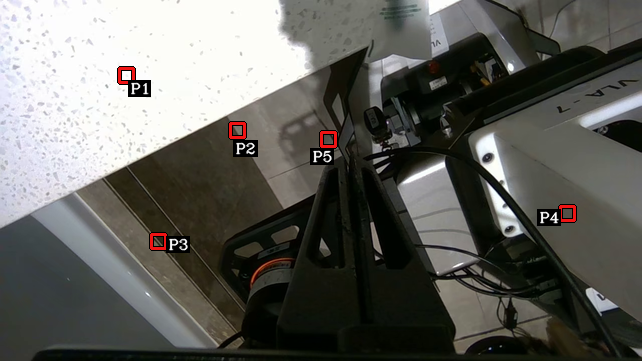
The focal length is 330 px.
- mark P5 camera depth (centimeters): 110.5
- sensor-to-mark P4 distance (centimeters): 23.1
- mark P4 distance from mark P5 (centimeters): 90.4
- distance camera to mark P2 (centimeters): 108.2
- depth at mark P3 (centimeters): 60.2
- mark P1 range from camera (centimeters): 21.5
